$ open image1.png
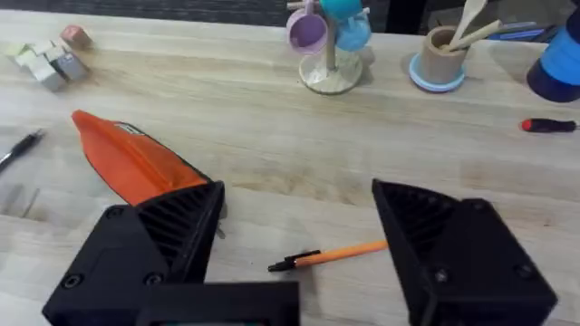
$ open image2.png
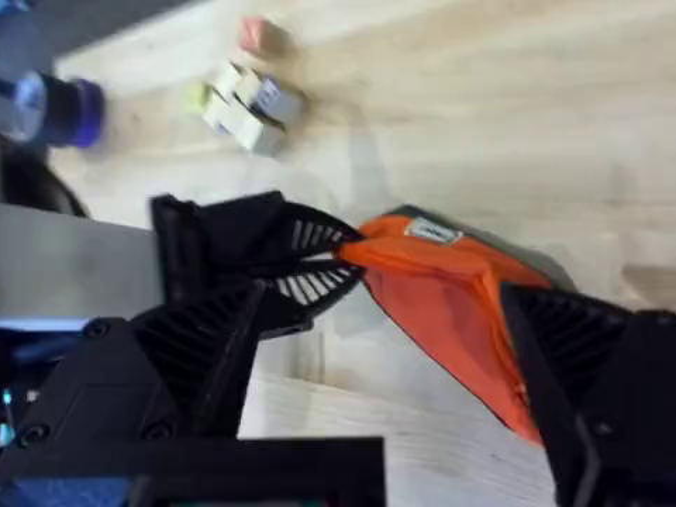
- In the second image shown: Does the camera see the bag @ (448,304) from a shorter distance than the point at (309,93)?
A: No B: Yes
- B
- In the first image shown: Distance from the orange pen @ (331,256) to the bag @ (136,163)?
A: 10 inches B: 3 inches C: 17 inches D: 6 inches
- A
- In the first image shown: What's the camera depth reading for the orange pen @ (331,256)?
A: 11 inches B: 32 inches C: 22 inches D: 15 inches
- D
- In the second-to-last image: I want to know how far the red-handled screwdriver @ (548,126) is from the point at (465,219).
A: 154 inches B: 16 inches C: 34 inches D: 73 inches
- B
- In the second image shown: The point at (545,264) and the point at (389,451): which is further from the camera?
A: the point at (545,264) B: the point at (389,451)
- B
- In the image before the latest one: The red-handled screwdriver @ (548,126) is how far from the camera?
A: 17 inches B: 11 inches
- A
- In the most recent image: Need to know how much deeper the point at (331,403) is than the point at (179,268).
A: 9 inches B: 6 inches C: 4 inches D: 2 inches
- B
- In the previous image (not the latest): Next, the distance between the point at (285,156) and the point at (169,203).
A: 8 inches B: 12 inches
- B
